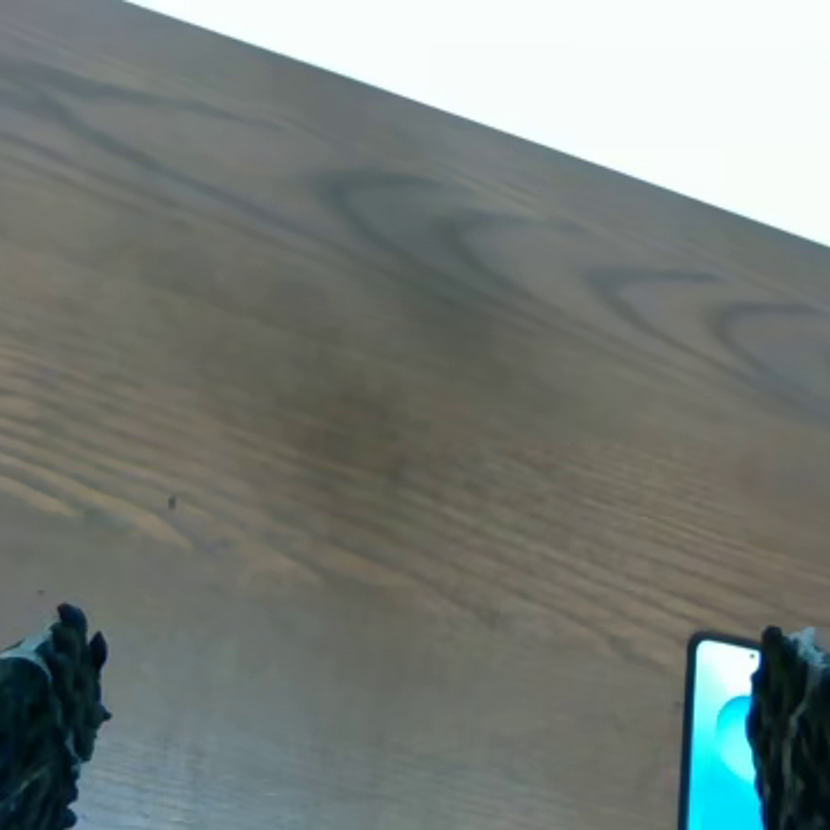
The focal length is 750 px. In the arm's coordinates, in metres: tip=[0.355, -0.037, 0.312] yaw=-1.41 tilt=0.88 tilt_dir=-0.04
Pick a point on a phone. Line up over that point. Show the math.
Phone: at (720, 798)
Going straight down, the gripper lands at: (279, 721)
Gap right in the picture ≈ 0.243 m
Gap up in the picture ≈ -0.037 m
Picture right, in the arm's axes = (cos(yaw), sin(yaw)) = (cos(-1.41), sin(-1.41)) = (0.160, -0.987)
Picture up, in the arm's axes = (-sin(yaw), cos(yaw)) = (0.987, 0.160)
Move = gap right × picture right + gap up × picture up = 0.243 × (0.160, -0.987) + (-0.037) × (0.987, 0.160) = (0.002, -0.246) m
Goal = tip + move = (0.355, -0.037) + (0.002, -0.246) = (0.357, -0.283) m
Length of the move = √(0.002² + (-0.246)²) = 0.246 m
Lined up before moving (within 0.02 m)? 0.246 ≥ 0.02, so no
